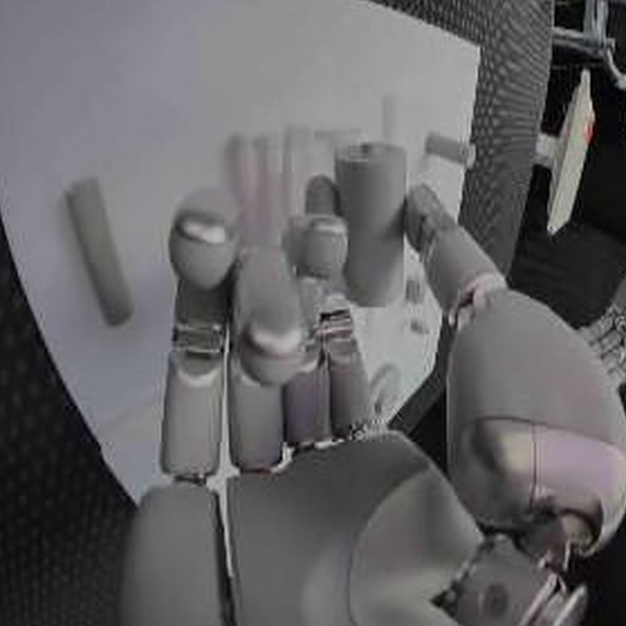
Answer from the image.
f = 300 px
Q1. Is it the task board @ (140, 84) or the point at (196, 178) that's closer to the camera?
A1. the task board @ (140, 84)

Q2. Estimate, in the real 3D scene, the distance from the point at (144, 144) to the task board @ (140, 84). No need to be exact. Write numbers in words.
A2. two centimetres

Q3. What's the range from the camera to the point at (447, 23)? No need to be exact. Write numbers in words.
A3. twenty centimetres

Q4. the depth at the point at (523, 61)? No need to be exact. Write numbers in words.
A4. thirty-two centimetres

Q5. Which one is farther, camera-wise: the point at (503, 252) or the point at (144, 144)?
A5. the point at (503, 252)

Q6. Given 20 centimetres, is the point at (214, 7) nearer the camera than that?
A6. yep

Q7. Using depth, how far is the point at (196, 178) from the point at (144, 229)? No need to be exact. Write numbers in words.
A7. three centimetres

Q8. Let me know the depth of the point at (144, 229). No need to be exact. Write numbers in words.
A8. thirteen centimetres

